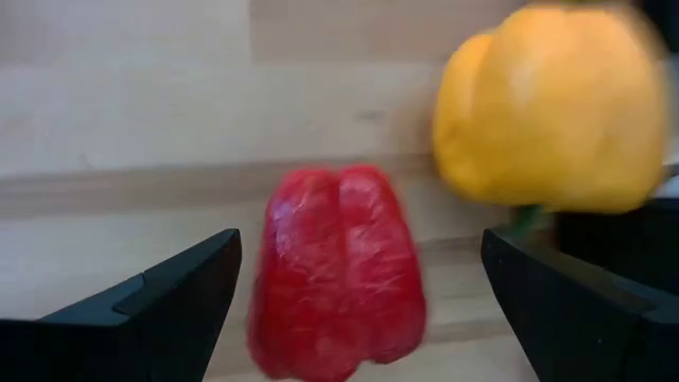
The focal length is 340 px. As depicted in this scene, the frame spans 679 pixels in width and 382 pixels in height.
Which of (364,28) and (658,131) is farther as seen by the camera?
(364,28)

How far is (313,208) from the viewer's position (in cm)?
11.1

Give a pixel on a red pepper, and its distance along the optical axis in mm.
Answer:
(340, 270), 107 mm

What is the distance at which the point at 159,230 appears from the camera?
0.514 ft

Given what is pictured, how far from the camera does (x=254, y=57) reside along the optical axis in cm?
15.9

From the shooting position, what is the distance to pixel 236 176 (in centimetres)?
16.0

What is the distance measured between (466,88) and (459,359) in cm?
13.6

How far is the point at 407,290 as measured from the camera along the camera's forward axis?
11.0 cm

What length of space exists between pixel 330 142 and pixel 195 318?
0.105 meters

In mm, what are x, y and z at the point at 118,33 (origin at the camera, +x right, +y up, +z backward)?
(-98, 70, -151)

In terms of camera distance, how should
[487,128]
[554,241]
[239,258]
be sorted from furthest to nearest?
1. [554,241]
2. [487,128]
3. [239,258]

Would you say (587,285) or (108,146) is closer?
(587,285)

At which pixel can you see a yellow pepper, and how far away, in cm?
[553,106], 11.2 cm

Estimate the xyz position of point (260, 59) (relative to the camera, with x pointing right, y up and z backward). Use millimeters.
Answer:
(-37, 61, -159)

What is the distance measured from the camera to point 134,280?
71 mm

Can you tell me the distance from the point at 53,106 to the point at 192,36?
2.64 inches

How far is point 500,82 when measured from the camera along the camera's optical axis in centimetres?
12.1

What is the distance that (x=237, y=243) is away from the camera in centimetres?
10.5

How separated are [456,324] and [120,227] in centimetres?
17.0
